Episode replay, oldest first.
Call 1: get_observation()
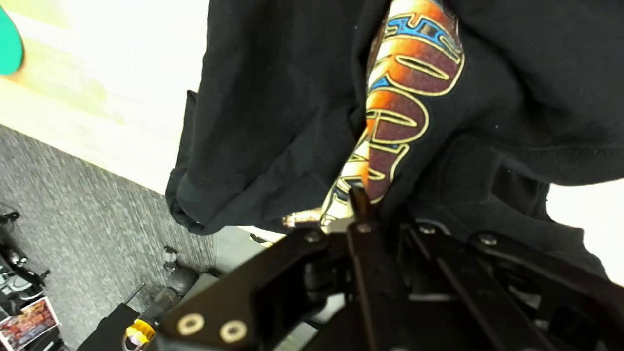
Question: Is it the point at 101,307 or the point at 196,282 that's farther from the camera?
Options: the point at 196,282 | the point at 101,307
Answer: the point at 101,307

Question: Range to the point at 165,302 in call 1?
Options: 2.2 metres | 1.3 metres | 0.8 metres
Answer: 2.2 metres

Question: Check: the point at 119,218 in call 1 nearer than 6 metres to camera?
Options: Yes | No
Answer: Yes

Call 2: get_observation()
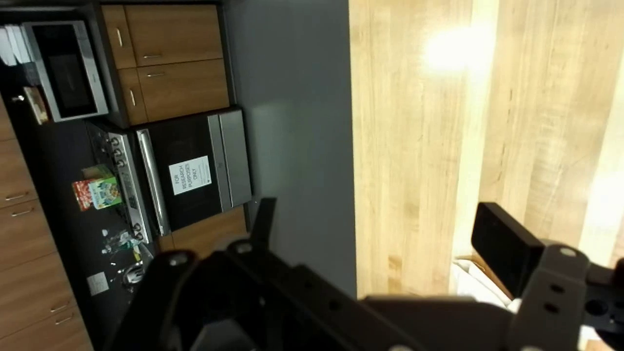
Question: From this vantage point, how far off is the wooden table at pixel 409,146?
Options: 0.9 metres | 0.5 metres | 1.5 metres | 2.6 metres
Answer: 0.5 metres

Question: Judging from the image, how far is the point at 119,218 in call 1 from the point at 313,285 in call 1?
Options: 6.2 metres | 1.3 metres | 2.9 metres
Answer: 2.9 metres

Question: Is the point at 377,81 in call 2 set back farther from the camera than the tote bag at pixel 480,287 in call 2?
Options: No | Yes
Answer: Yes

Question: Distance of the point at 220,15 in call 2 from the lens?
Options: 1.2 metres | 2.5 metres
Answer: 2.5 metres

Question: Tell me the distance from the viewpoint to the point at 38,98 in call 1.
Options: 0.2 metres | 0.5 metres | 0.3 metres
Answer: 0.5 metres

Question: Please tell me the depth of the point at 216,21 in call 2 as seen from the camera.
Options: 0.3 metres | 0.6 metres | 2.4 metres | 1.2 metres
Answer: 2.4 metres

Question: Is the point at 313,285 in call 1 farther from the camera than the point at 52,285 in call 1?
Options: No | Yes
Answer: No

